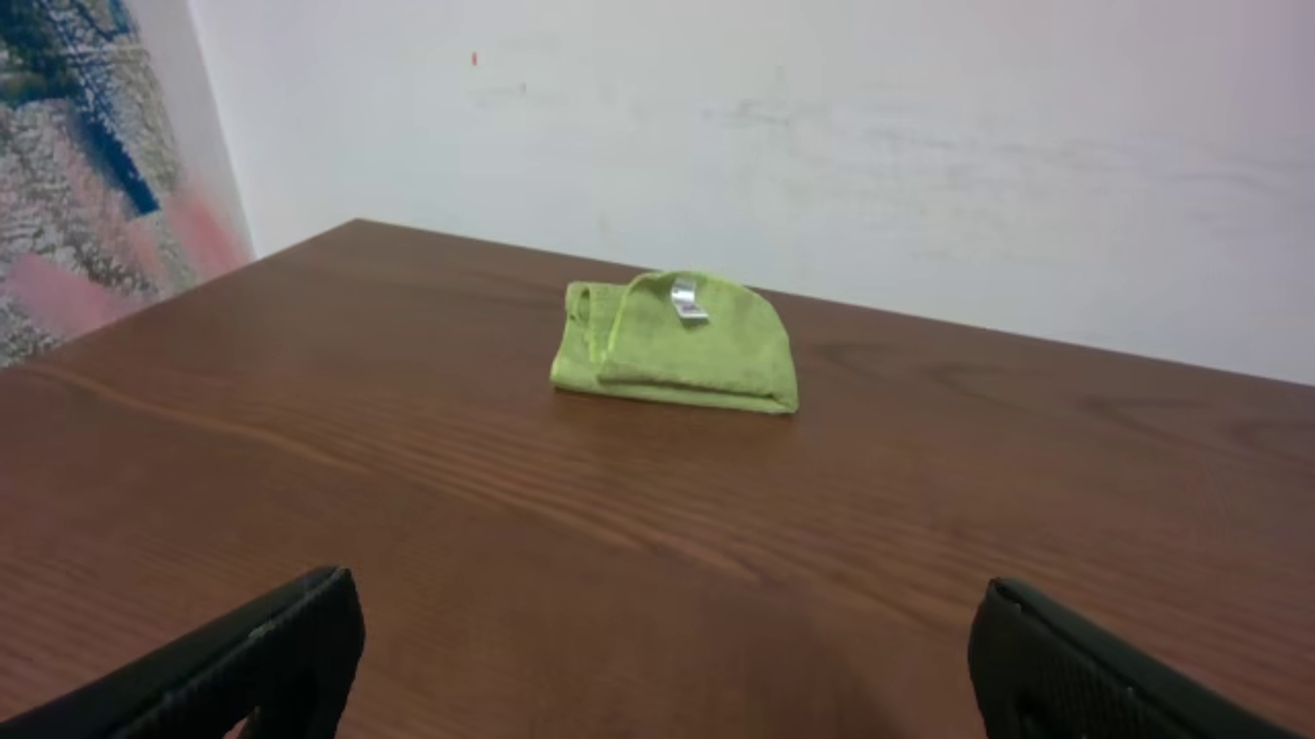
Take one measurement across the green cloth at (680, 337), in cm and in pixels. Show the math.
Physical size ~ 15.9 cm
Edge pixels: (566, 326), (787, 348)
Apparent size = sqrt((787 - 566)**2 + (348 - 326)**2) = 222 px
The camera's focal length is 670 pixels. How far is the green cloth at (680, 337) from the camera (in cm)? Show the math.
Distance from the camera = focal length * physical size / apparent size = 670 * 15.9 / 222 = 48.0 cm
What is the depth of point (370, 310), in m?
0.55
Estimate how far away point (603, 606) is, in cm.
30.8
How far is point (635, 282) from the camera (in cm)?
48.8
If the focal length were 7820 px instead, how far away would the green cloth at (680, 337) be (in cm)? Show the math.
Distance from the camera = focal length * physical size / apparent size = 7820 * 15.9 / 222 = 560.1 cm
